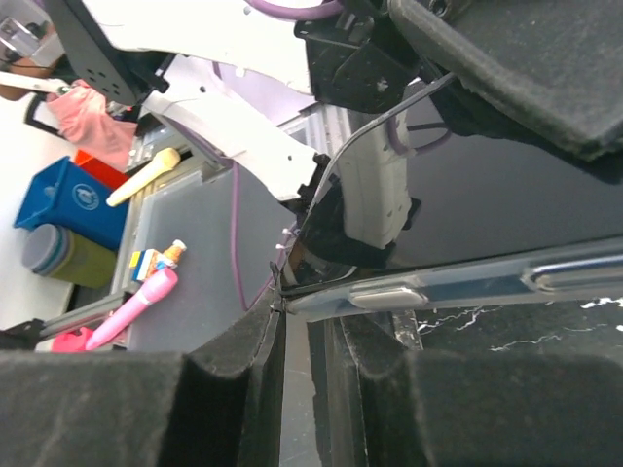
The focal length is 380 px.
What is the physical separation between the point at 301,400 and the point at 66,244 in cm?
193.7

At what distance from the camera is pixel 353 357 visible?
75 mm

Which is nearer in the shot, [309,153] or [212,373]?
[212,373]

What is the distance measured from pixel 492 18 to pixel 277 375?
0.308 ft

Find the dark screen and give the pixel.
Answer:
(506, 214)

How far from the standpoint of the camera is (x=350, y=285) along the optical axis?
0.314 ft

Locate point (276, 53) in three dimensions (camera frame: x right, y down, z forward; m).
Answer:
(-0.023, -0.121, 0.250)

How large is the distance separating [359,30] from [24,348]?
0.948 metres

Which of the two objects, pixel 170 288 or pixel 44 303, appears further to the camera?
pixel 44 303

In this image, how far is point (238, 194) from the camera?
0.756 meters

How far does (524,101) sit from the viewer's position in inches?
2.50

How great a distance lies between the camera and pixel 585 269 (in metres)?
0.054

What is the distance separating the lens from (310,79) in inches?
9.99

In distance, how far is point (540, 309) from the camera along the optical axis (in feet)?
1.358

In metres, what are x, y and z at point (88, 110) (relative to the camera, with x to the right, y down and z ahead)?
(-0.689, -0.391, 1.162)

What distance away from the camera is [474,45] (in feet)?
0.277

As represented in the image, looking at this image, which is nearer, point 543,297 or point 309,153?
point 543,297

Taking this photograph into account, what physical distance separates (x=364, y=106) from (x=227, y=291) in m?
0.477
